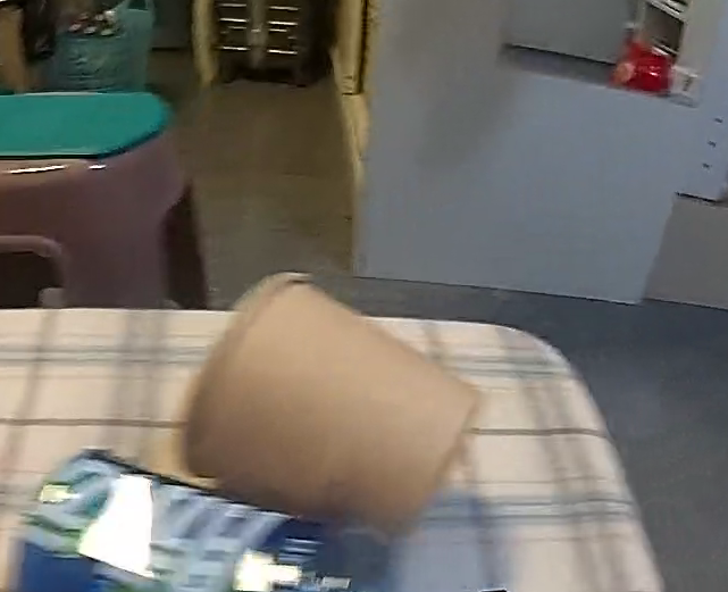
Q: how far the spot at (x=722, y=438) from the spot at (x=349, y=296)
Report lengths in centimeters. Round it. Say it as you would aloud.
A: Seventy-five centimetres
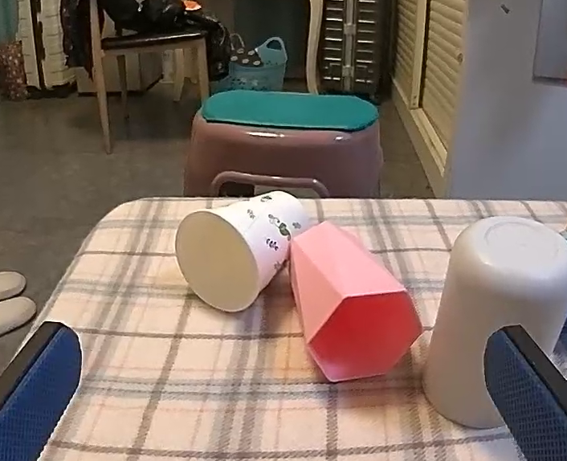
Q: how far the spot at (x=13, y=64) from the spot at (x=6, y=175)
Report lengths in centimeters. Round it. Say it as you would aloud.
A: One hundred twenty-one centimetres
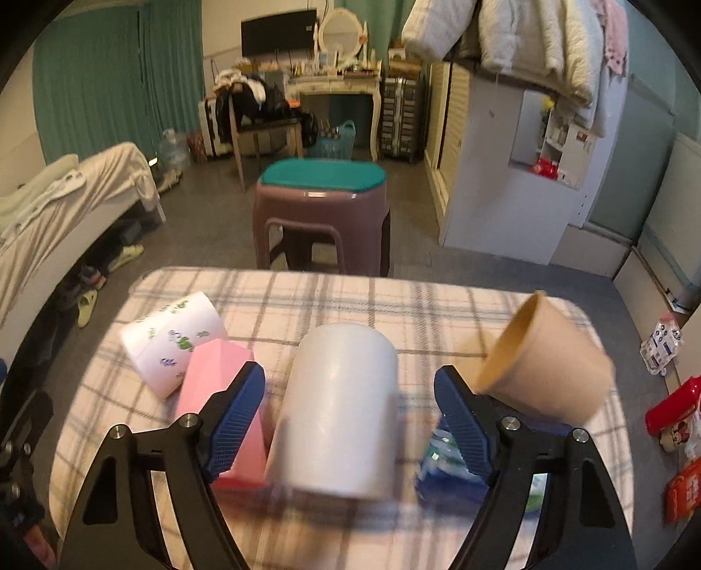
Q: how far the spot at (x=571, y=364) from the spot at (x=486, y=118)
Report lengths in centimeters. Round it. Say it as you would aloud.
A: Ninety-seven centimetres
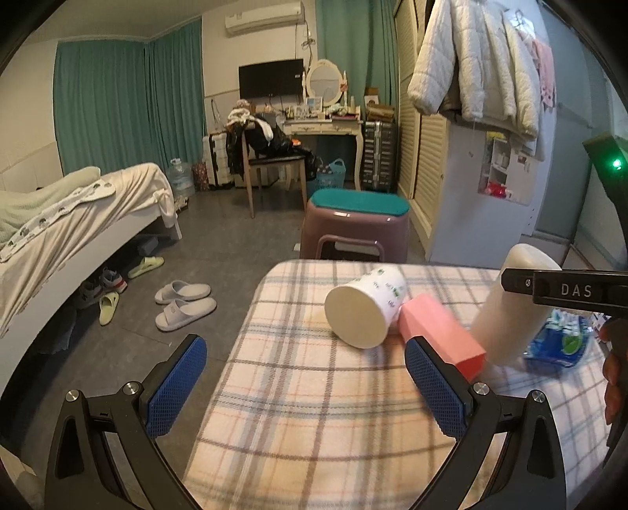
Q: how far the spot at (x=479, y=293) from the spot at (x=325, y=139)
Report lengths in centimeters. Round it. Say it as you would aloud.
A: Two hundred thirty-two centimetres
